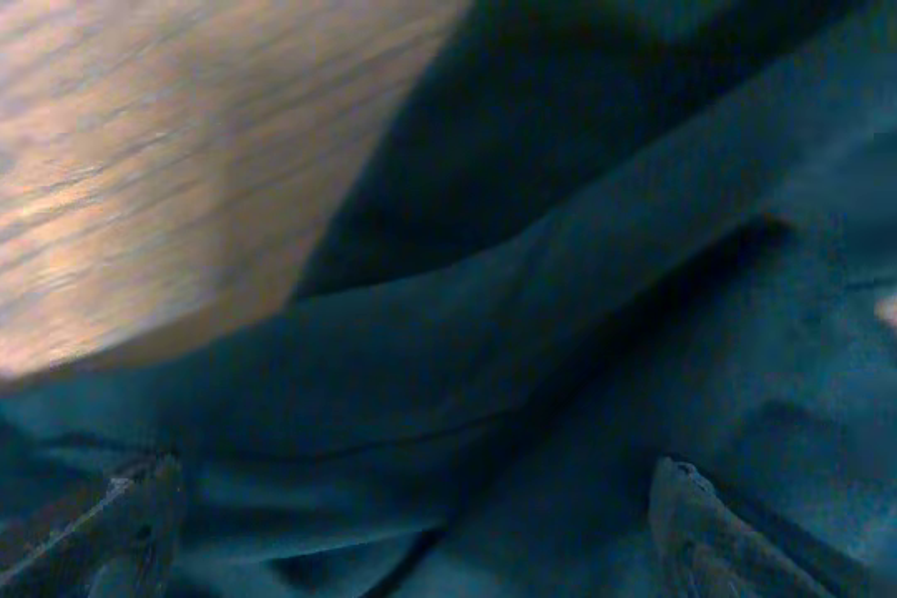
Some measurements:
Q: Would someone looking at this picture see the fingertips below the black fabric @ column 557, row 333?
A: yes
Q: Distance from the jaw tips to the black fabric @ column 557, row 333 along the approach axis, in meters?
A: approximately 0.024m
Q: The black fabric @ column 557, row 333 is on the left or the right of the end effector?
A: right
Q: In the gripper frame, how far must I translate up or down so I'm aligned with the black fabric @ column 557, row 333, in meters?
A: up: 0.020m
